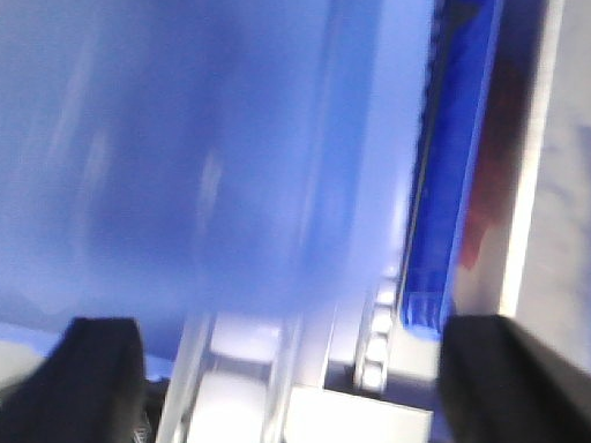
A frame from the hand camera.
**Question:** distance the tray at (148, 115) and pixel (84, 353)
**Answer:** About 178 mm, straight-line.

**Question:** distance pixel (54, 160) and pixel (363, 238)
**Answer:** About 148 mm, straight-line.

**Question:** distance pixel (244, 265) and pixel (207, 225)
**Answer:** About 27 mm, straight-line.

**Question:** distance pixel (114, 57) and pixel (180, 80)
**Answer:** About 33 mm, straight-line.

**Question:** Depth of the tray at (148, 115) minus depth of pixel (84, 353)?
**Answer:** Looks like 160 mm.

